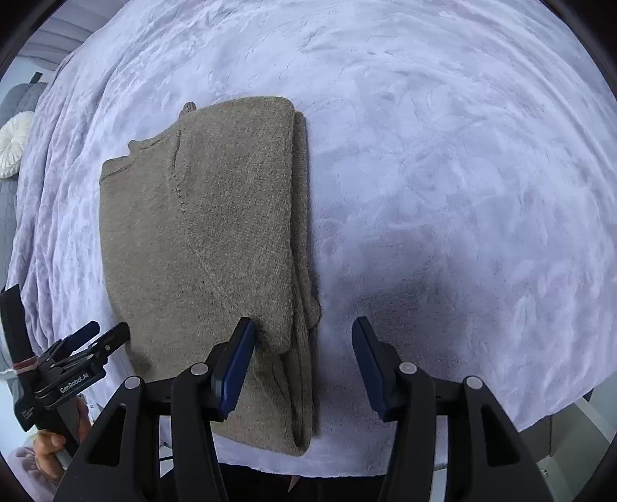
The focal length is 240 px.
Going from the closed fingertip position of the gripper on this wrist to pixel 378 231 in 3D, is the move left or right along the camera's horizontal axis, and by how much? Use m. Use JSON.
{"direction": "right", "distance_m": 0.045}

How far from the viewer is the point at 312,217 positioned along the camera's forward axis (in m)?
0.150

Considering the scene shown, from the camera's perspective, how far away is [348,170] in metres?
0.142

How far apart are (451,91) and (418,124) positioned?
1.88 inches

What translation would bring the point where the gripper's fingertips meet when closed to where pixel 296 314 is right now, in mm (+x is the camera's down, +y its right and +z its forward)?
(-8, -4, 3)

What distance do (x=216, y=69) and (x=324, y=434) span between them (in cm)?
35.4

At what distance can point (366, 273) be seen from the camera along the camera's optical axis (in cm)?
14.0

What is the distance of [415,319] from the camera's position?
0.129 m

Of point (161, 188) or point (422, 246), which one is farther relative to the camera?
point (161, 188)

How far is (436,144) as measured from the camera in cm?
12.2

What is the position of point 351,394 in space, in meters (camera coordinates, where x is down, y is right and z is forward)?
(0.089, 0.034, 0.142)

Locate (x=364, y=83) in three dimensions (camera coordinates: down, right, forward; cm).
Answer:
(-13.3, 4.7, 13.5)

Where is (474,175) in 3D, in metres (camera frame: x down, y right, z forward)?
(-0.055, 0.110, 0.114)

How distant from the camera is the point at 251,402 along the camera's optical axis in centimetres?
13.4

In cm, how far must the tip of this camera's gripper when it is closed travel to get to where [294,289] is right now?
2.2

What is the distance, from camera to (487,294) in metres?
0.113

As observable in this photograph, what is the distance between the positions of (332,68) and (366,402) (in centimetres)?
25.2

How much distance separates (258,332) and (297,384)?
4.4 cm

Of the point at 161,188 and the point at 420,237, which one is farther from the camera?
the point at 161,188

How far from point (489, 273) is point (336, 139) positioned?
13.3 centimetres

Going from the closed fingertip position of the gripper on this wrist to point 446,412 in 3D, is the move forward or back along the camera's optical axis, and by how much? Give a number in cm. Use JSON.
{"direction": "back", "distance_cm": 6.9}

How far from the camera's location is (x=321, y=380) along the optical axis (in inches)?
5.86

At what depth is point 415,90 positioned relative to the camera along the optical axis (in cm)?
12.3

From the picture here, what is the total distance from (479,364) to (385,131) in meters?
0.166
